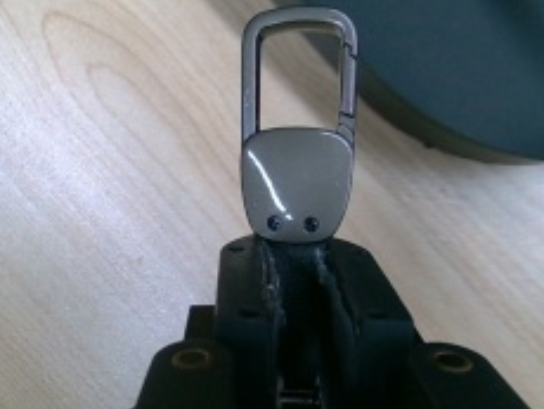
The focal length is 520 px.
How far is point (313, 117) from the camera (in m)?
0.17
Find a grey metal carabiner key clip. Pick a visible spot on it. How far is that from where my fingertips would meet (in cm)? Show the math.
Where the fingertips would meet: pixel (290, 292), depth ≈ 11.2 cm
Grey metal carabiner key clip: pixel (296, 159), depth ≈ 7.7 cm
Forward = object depth - fingertip depth = 7.7 - 11.2 = -3.5 cm
Right of the fingertips ≈ -0.2 cm
Down from the fingertips ≈ -2.2 cm
Total distance = sqrt(forward^2 + right^2 + down^2) = sqrt((-3.5)^2 + (-0.2)^2 + (-2.2)^2) = 4.1 cm
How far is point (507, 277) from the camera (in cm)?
17.2
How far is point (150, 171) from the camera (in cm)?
17.3
